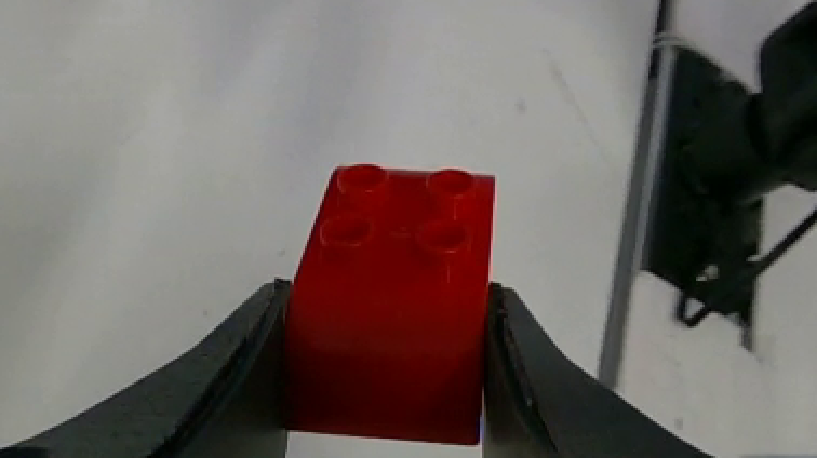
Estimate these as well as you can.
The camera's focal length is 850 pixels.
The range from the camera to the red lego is 13.1cm.
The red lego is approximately 3.0cm in width.
